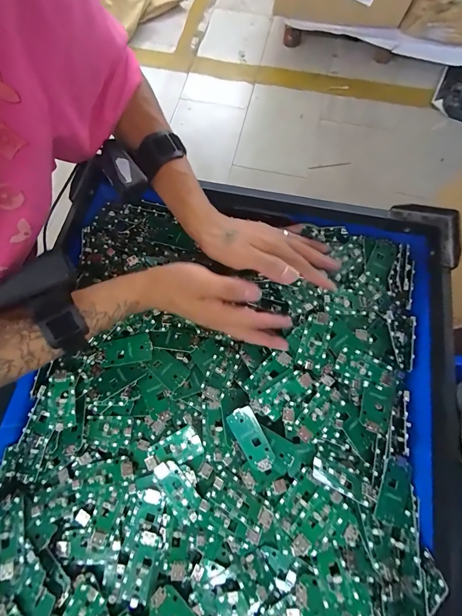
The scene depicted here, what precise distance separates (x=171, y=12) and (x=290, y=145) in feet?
3.141

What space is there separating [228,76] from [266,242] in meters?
1.402

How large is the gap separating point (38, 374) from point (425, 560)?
0.426m

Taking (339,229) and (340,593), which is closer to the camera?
(340,593)

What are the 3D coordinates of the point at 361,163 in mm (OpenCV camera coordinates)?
(520, -593, 1238)

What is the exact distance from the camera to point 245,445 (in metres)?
0.339

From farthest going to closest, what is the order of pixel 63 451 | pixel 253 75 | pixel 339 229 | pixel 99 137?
pixel 253 75, pixel 339 229, pixel 63 451, pixel 99 137

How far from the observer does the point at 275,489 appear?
338 mm

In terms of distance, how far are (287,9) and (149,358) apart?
1.556 m

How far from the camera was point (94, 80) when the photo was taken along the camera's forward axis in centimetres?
24.5

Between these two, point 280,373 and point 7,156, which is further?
point 280,373

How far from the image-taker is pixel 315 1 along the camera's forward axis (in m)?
1.154

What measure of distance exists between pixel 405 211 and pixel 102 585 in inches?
20.24

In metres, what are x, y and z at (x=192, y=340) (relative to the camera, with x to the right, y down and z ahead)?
(-0.051, 0.038, 0.380)

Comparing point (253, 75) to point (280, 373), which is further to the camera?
point (253, 75)

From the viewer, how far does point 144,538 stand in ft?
1.055

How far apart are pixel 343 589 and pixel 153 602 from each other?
176mm

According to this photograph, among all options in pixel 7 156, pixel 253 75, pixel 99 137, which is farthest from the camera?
pixel 253 75

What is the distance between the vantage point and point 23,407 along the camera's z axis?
0.335 metres

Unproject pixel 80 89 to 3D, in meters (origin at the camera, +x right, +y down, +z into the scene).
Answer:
(-0.129, -0.186, 0.236)

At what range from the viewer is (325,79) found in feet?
4.192

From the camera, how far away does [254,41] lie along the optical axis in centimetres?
140.3

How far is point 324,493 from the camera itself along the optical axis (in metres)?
0.328
